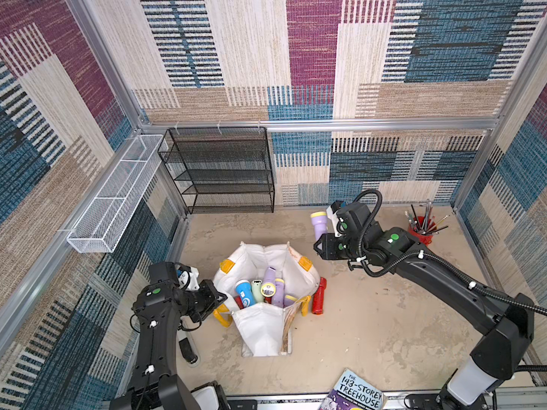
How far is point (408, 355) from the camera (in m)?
0.850
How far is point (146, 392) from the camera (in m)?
0.410
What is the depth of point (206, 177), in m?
1.145
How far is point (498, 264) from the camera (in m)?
1.014
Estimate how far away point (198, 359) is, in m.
0.841
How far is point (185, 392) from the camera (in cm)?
42.4
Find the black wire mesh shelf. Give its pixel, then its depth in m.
(213, 174), 1.132 m
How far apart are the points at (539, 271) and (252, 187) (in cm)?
101.7
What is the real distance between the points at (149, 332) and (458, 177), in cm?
118.9
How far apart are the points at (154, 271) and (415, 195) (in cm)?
103.5
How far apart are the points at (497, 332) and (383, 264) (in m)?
0.205
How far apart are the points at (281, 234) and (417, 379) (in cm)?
67.6
